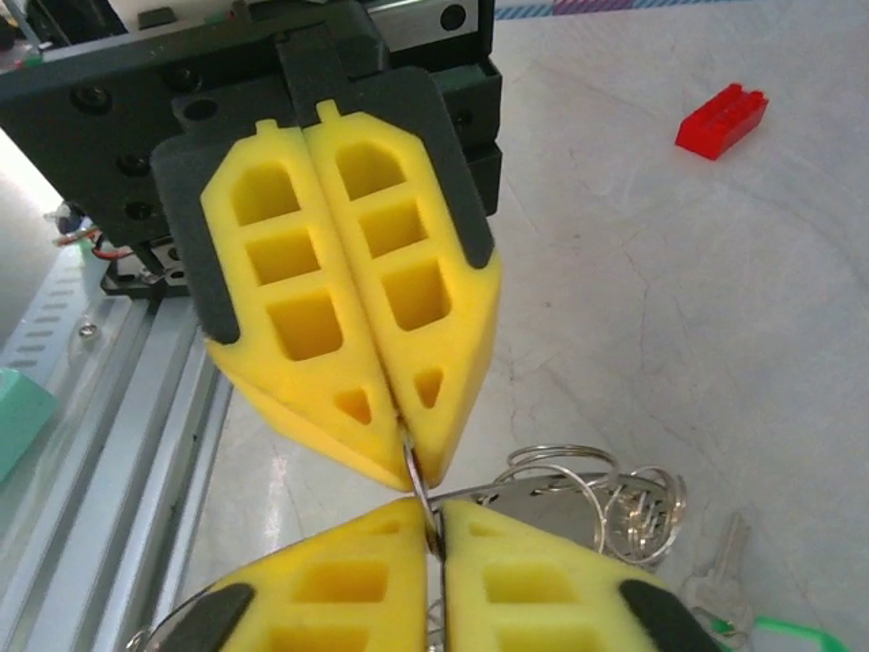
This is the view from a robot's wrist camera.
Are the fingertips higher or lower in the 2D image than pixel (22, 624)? In the 2D image, the fingertips appear higher than pixel (22, 624).
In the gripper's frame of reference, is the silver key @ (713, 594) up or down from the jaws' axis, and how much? The TCP, moving up or down in gripper coordinates to center on the silver key @ (713, 594), needs to go 11.5 cm down.
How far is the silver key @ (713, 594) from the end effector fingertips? The fingertips are 17.6 cm from the silver key @ (713, 594).
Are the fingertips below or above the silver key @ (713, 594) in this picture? In the picture, the fingertips are above the silver key @ (713, 594).
